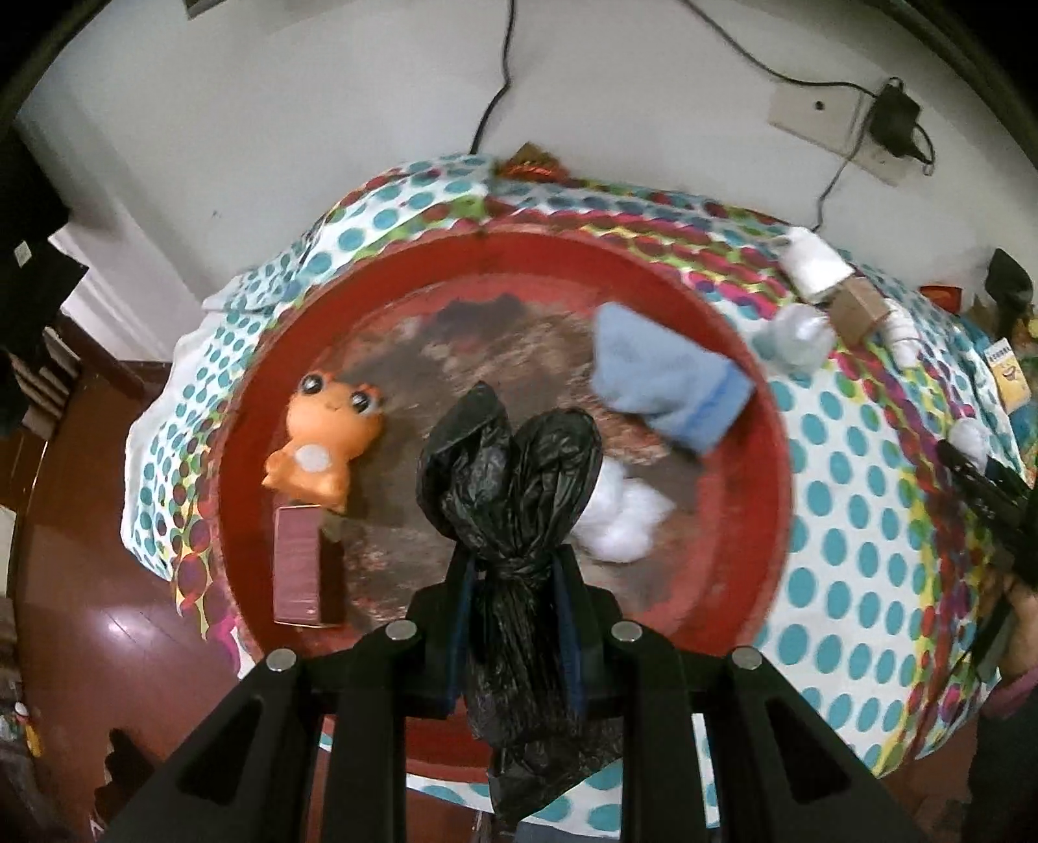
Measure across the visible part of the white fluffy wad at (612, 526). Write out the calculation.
Actual size ≈ 4.3 cm
Edges: (594, 559), (640, 480)
Size in the image = sqrt((640 - 594)^2 + (559 - 480)^2) = 91 px
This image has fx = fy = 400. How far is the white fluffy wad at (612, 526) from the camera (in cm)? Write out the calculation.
Depth = focal length * actual size / size in the image = 400 * 4.3 / 91 = 18.9 cm
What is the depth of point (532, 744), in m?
0.091
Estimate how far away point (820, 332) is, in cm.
18.4
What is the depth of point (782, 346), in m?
0.216
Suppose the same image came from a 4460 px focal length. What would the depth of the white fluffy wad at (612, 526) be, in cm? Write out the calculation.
Depth = focal length * actual size / size in the image = 4460 * 4.3 / 91 = 210.7 cm
